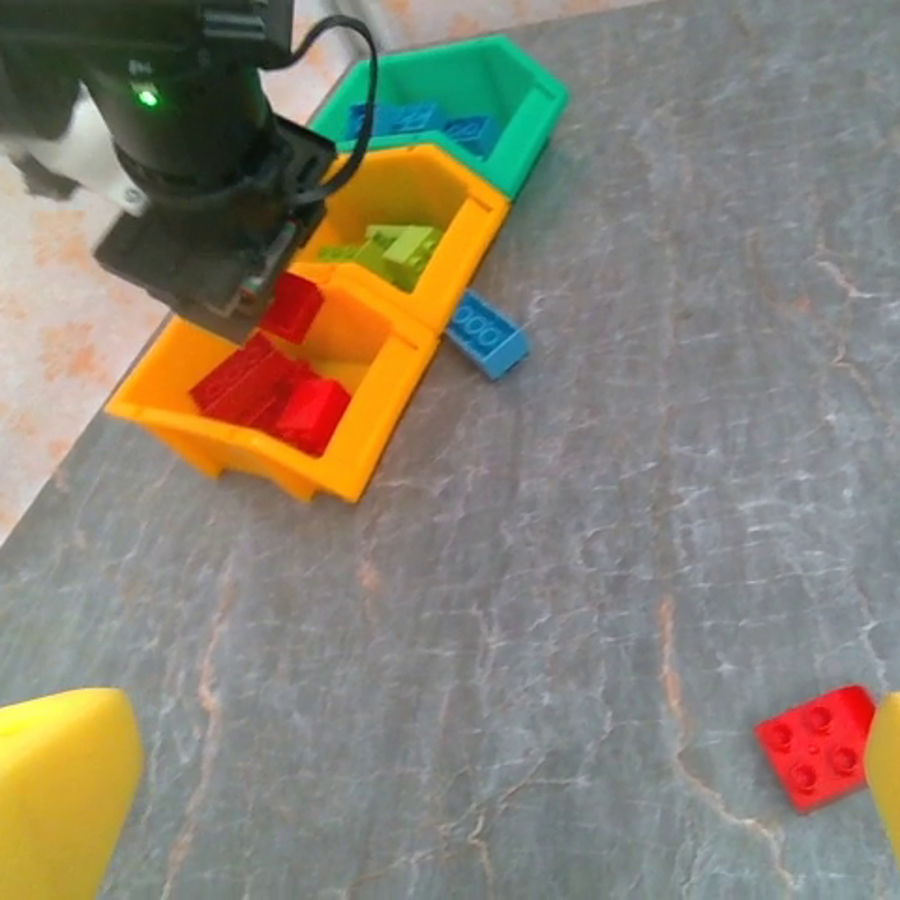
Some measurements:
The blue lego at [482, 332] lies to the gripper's left.
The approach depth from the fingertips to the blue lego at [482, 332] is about 37.5 cm.
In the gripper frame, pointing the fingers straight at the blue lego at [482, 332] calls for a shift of 1.2 cm to the left and 6.1 cm down.
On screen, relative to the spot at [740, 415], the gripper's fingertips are lower.
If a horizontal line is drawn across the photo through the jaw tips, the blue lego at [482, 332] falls above it.
